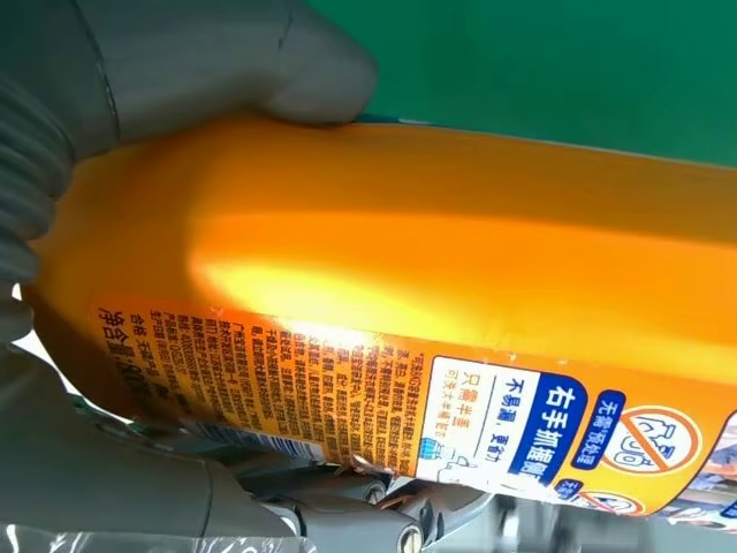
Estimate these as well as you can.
Need depth of pixel (411, 323) from the camera. (Unit: centimetres)
7.9 centimeters
Tell me if pixel (229, 292) is beyond 10 centimeters from the camera. (yes/no)
no
From the camera, how far is pixel (492, 305) (centimetres)?
7.7 centimeters
Please tell me the depth of pixel (210, 287) as seen from the camera. (Unit: centimetres)
8.3 centimeters
Estimate the true distance between pixel (411, 323) and pixel (229, 292). (Unit: centimetres)
2.9 centimeters
Please report the distance between the lens and pixel (538, 301). (Unit: centimetres)
7.7 centimeters
Please report the distance between the lens and pixel (650, 302). (Unit: centimetres)
7.4 centimeters
Find the real distance, not the image one, between pixel (711, 355) and pixel (492, 305). (Unit: centimetres)
3.3 centimeters
